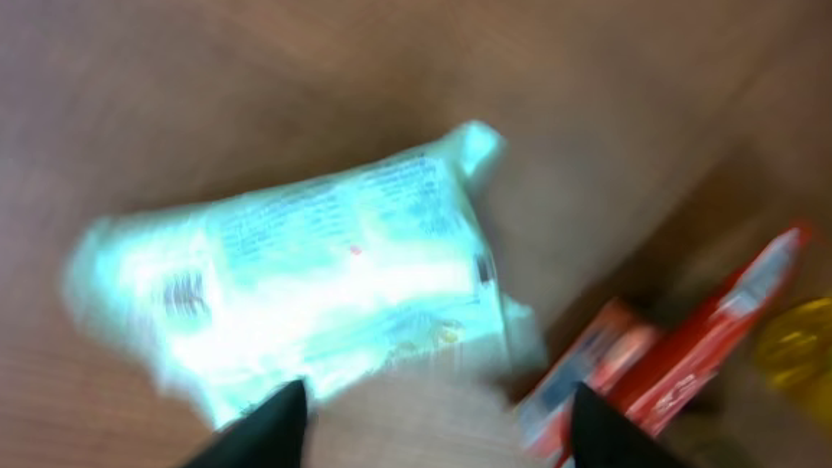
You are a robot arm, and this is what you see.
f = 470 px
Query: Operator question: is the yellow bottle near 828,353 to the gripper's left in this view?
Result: Nope.
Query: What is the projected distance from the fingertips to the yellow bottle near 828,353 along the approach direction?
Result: 11 cm.
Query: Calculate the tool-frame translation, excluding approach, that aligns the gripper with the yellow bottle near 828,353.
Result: Right by 18 cm, then down by 7 cm.
